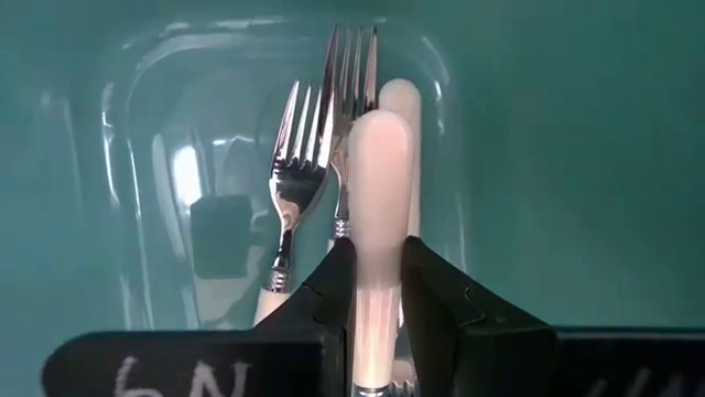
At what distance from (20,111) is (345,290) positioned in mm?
157

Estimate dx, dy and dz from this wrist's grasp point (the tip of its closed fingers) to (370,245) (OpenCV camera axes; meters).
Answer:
(-0.005, -0.005, -0.014)

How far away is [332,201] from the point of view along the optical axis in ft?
0.51

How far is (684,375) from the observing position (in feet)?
0.12

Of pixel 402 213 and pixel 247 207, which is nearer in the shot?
pixel 402 213

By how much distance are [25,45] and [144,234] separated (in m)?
0.09

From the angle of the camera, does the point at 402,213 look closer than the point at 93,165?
Yes

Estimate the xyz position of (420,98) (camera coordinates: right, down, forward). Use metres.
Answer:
(0.031, -0.043, 0.159)

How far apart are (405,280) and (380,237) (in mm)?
13

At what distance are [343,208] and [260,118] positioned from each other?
5.2 cm

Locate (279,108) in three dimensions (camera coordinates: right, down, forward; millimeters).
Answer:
(-30, -37, 153)

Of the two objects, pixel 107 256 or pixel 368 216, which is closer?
pixel 368 216

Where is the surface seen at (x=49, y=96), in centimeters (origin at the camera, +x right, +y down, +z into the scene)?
(-12.1, -4.0, 14.2)

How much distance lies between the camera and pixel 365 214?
92 mm

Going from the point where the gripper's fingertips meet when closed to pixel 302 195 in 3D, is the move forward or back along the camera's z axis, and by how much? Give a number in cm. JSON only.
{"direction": "forward", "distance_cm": 4.1}

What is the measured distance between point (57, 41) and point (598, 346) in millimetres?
193

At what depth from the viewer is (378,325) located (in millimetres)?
102

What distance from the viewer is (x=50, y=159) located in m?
0.14

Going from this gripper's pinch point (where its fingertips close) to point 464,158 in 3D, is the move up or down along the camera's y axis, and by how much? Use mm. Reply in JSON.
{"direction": "up", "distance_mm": 35}

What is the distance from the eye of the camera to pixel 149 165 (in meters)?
0.15

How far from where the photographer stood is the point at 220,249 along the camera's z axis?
153mm

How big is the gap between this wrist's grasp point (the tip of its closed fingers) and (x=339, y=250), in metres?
0.02

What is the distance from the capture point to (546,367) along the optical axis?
0.133 feet

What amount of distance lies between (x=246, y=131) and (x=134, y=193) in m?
0.05

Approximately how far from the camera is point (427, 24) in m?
0.15
